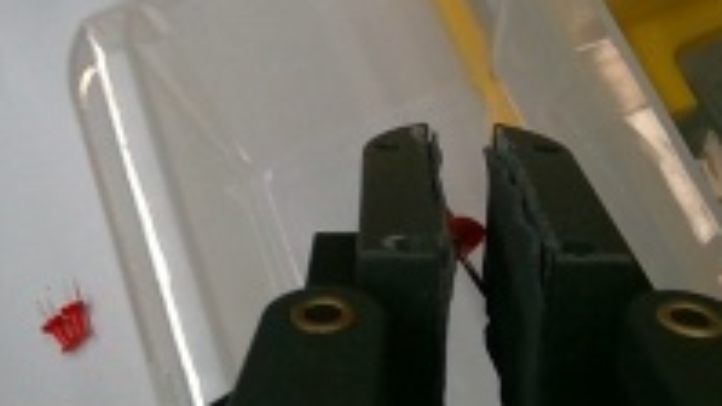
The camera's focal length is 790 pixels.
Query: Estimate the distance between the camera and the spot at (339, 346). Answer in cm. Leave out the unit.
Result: 6.6
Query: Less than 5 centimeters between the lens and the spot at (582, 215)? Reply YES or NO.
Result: NO.
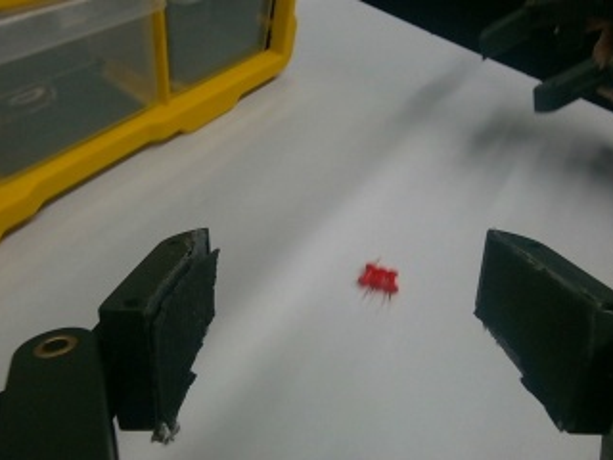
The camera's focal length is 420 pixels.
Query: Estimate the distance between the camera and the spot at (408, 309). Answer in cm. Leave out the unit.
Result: 24.3
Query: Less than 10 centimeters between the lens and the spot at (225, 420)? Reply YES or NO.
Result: NO.
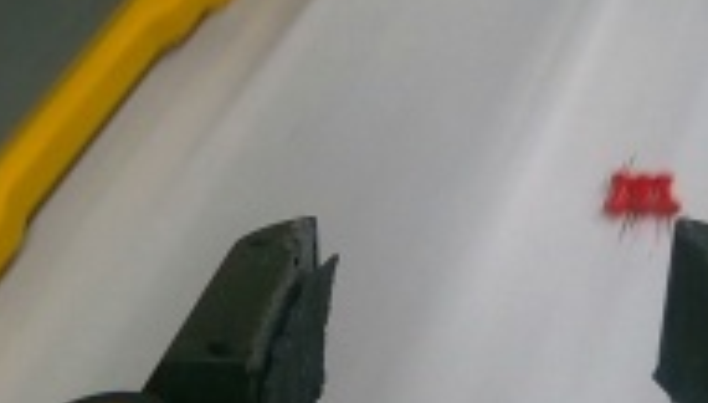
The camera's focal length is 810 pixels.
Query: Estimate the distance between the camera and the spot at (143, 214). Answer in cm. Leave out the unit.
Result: 27.4
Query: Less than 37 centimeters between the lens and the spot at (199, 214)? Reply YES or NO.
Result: YES.
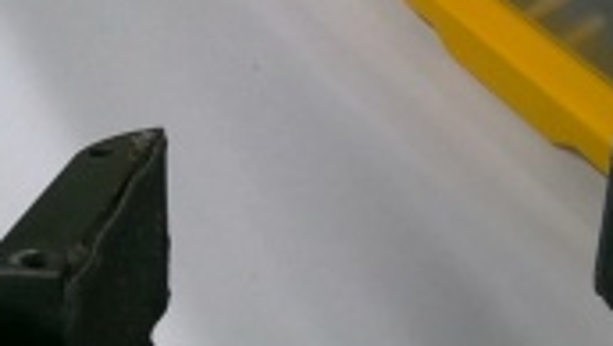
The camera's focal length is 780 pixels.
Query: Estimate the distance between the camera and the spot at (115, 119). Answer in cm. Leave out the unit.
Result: 27.3
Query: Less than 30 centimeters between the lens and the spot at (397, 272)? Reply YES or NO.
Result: YES.
